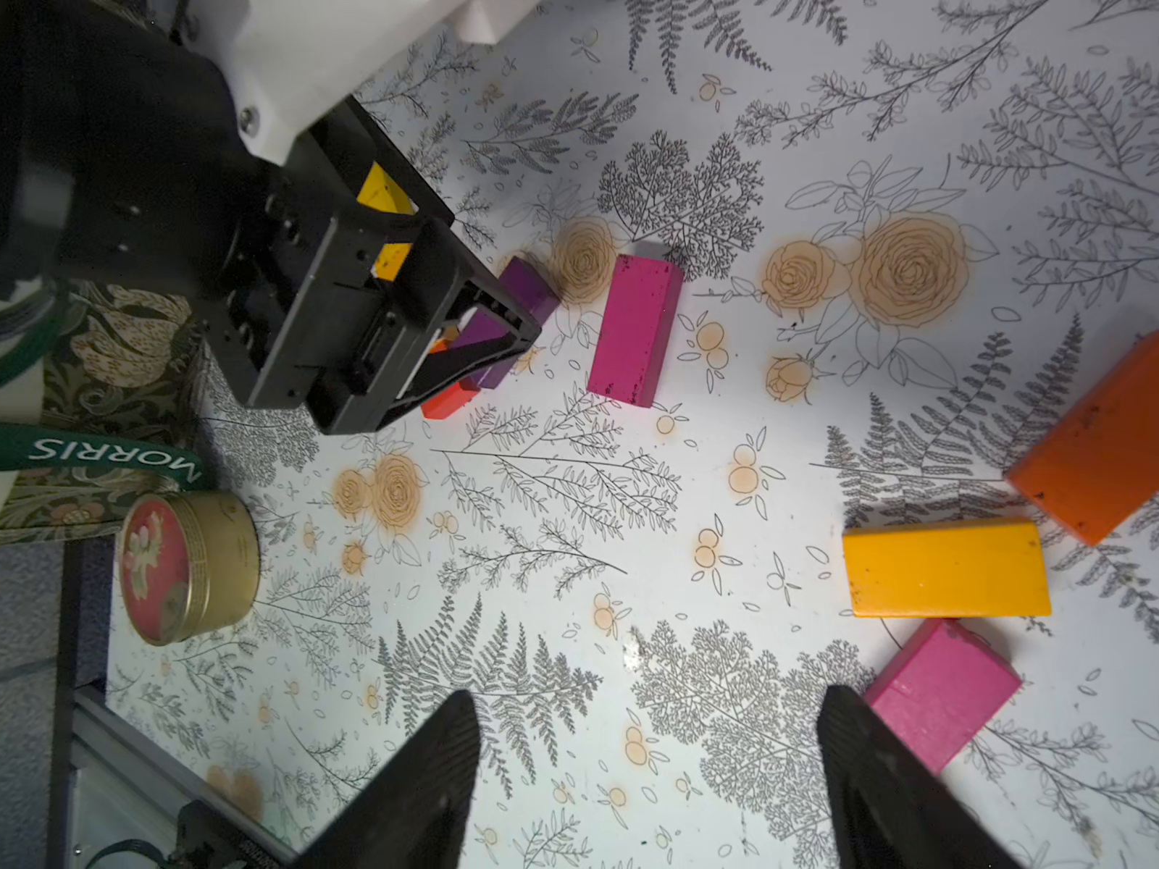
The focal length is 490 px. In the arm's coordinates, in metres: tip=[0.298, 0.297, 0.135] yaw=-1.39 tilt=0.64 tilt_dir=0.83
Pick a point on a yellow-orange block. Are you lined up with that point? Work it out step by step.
Yellow-orange block: pixel (955, 568)
Going straight down, the gripper lands at: (767, 576)
Error right in the picture ≈ 0.066 m
Error up in the picture ≈ 0.011 m
Picture right, in the arm's axes = (cos(yaw), sin(yaw)) = (cos(-1.39), sin(-1.39)) = (0.180, -0.984)
Picture up, in the arm's axes = (-sin(yaw), cos(yaw)) = (0.984, 0.180)
Move = error right · picture right + error up · picture up = 0.066 · (0.180, -0.984) + 0.011 · (0.984, 0.180) = (0.023, -0.063) m
Target = tip + move = (0.298, 0.297) + (0.023, -0.063) = (0.321, 0.234) m
Length of the move = √(0.023² + (-0.063)²) = 0.067 m
Lined up (within 0.02 m)? 0.067 ≥ 0.02, so no
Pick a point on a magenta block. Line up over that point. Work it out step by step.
Magenta block: pixel (945, 683)
Going straight down, the gripper lands at: (767, 576)
Error right in the picture ≈ 0.063 m
Error up in the picture ≈ -0.026 m
Picture right, in the arm's axes = (cos(yaw), sin(yaw)) = (cos(-1.39), sin(-1.39)) = (0.180, -0.984)
Picture up, in the arm's axes = (-sin(yaw), cos(yaw)) = (0.984, 0.180)
Move = error right · picture right + error up · picture up = 0.063 · (0.180, -0.984) + (-0.026) · (0.984, 0.180) = (-0.014, -0.067) m
Target = tip + move = (0.298, 0.297) + (-0.014, -0.067) = (0.284, 0.230) m
Length of the move = √((-0.014)² + (-0.067)²) = 0.068 m
Lined up to begin with (within 0.02 m)? 0.068 ≥ 0.02, so no
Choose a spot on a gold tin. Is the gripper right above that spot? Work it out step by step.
Gold tin: pixel (187, 541)
Going straight down, the gripper lands at: (767, 576)
Error right in the picture ≈ -0.366 m
Error up in the picture ≈ -0.007 m (measured in the arm's xy plane; from this camera angle, the point appears above the landing spot)
Picture right, in the arm's axes = (cos(yaw), sin(yaw)) = (cos(-1.39), sin(-1.39)) = (0.180, -0.984)
Picture up, in the arm's axes = (-sin(yaw), cos(yaw)) = (0.984, 0.180)
Move = error right · picture right + error up · picture up = -0.366 · (0.180, -0.984) + (-0.007) · (0.984, 0.180) = (-0.073, 0.359) m
Target = tip + move = (0.298, 0.297) + (-0.073, 0.359) = (0.225, 0.656) m
Length of the move = √((-0.073)² + 0.359²) = 0.366 m
Lined up (within 0.02 m)? 0.366 ≥ 0.02, so no
